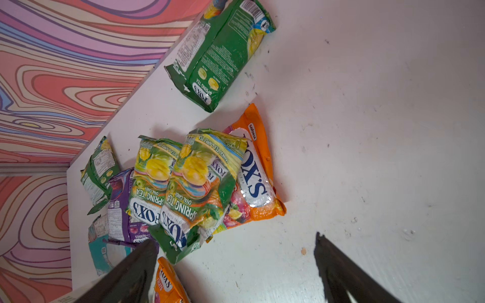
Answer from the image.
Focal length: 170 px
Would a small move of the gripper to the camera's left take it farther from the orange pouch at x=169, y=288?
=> no
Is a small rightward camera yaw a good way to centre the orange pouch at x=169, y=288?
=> no
